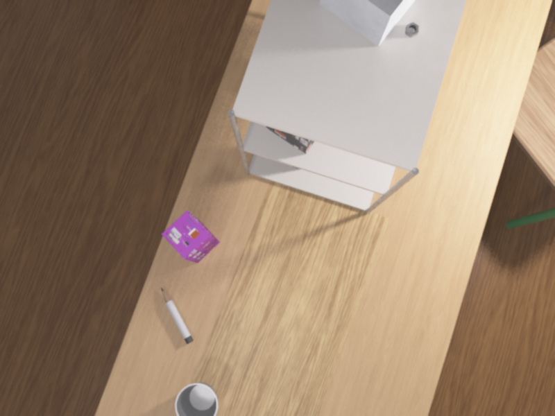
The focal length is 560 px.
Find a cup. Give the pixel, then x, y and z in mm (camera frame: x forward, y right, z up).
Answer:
[197,401], at (1279, -184, -443)

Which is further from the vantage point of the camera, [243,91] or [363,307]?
[363,307]

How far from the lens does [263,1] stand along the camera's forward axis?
1.420 m

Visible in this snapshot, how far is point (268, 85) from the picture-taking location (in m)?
0.892

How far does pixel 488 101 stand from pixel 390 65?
0.594 metres

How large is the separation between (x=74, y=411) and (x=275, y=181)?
113.0cm

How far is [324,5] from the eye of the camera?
0.905 metres

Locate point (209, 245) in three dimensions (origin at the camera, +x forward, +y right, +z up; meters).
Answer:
(1.244, -0.152, -0.084)

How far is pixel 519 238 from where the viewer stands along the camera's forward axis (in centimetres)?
194.2

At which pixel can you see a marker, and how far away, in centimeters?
[177,318], 129.2 centimeters

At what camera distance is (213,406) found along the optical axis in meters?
1.254

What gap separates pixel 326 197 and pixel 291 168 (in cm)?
10.9

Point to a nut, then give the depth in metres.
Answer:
(414, 27), 0.900 metres

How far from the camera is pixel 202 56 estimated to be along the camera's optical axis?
6.686 feet

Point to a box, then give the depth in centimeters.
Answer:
[190,238], 114.4 centimeters

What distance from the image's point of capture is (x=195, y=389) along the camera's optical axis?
4.207 feet

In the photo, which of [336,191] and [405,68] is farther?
[336,191]

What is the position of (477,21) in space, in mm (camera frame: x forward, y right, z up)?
(1411, 506, 473)

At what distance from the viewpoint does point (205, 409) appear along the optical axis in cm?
127.6

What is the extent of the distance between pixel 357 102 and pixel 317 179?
467 millimetres

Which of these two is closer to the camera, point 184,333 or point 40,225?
point 184,333
